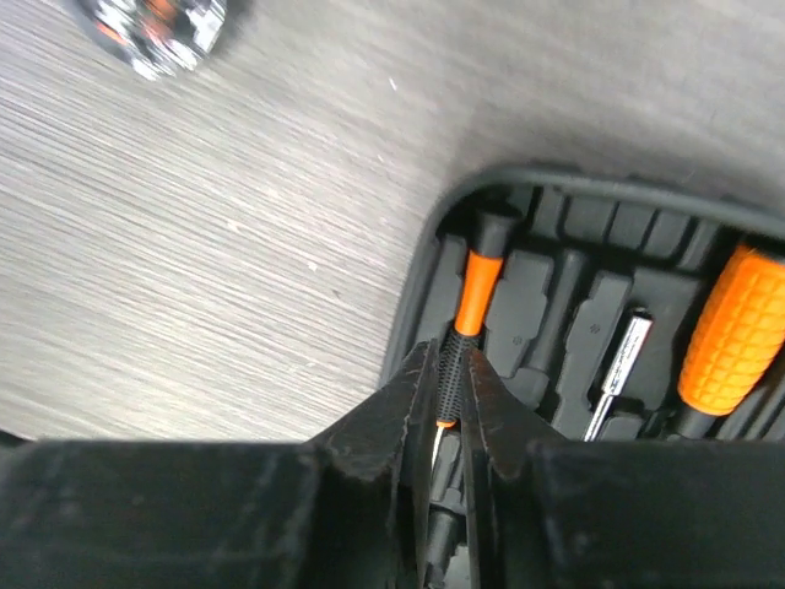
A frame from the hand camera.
> If this image were a map with north pointing down, which of the tool kit at pixel (673, 318) or the small screwdriver at pixel (496, 215) would lie further north?
The tool kit
> To get the tool kit at pixel (673, 318) out of the picture by the shortest sideways route, do I slide it left or right?
Right
> If this photo were rotated 180 degrees, which would then sit nearer the bottom edge, the tool kit at pixel (673, 318) or the small screwdriver at pixel (496, 215)?
The small screwdriver
> Which direction, left or right, would a camera pan that heads toward the tool kit at pixel (673, 318)?
Right
> If the left side of the image is trimmed away right up to the gripper, is the fat orange handle at pixel (752, 307) removed?
No
> If this photo were flipped top-to-bottom, would the fat orange handle at pixel (752, 307) appear to the right or left of the small screwdriver at pixel (496, 215)?
Right
